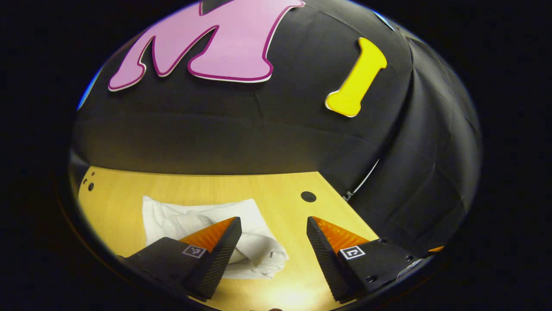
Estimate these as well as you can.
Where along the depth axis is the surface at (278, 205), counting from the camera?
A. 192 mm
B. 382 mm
B. 382 mm
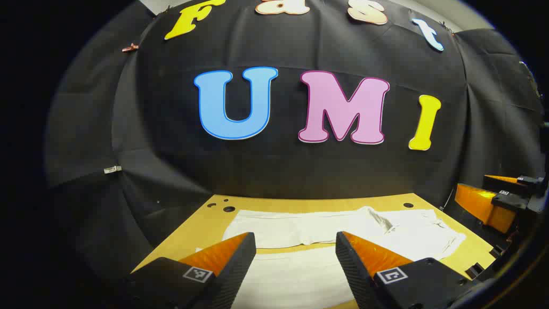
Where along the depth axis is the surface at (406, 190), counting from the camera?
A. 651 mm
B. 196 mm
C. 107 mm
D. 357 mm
A. 651 mm
